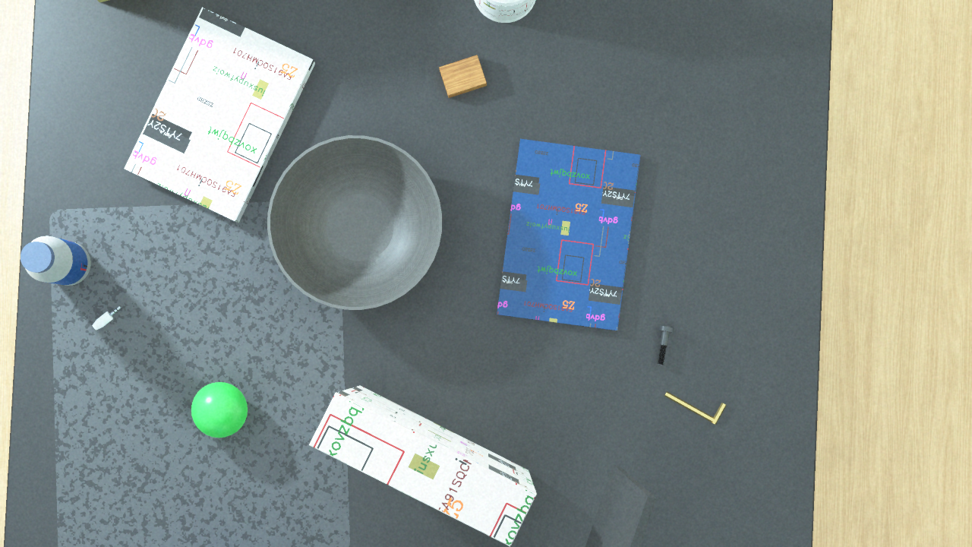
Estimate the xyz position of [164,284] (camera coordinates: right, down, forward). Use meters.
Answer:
(-0.335, 0.011, 1.858)

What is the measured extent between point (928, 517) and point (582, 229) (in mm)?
871

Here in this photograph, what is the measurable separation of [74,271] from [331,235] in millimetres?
264

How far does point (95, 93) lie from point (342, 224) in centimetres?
29.3

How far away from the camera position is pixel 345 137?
1.788m

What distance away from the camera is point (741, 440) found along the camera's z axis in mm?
1851

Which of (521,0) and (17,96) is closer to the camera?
(521,0)

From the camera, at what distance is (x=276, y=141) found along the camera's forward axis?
72.97 inches

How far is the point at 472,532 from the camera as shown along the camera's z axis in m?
1.847

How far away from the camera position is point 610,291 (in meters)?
1.846

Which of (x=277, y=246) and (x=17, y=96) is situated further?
(x=17, y=96)

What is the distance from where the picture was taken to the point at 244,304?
185.7 centimetres

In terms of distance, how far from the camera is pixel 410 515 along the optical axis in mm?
1848

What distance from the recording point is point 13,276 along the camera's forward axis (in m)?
2.461

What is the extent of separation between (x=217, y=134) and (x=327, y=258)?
0.171m

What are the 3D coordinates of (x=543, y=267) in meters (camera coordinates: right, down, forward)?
(0.059, -0.006, 1.847)
